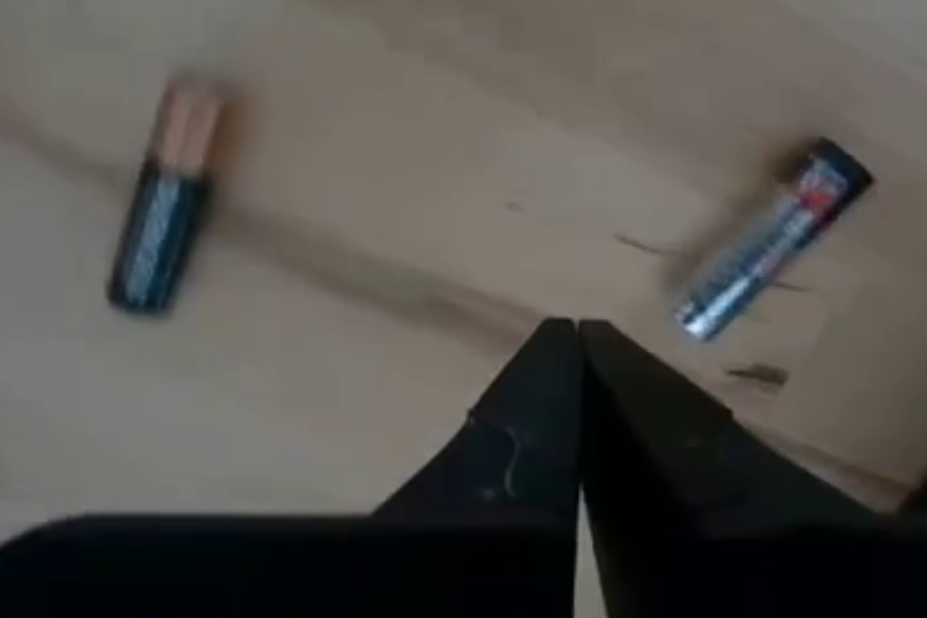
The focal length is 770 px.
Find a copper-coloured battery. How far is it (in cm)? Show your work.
Pixel: (172, 196)
Edge pixels: (137, 314), (205, 81)
Size in pixels = sqrt((205 - 137)**2 + (314 - 81)**2) = 243 px
True size ~ 4.9 cm
Distance = focal length * true size / size in pixels = 770 * 4.9 / 243 = 15.5 cm
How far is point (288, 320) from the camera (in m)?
0.169
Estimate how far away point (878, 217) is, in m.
0.169
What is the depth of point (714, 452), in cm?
6.6
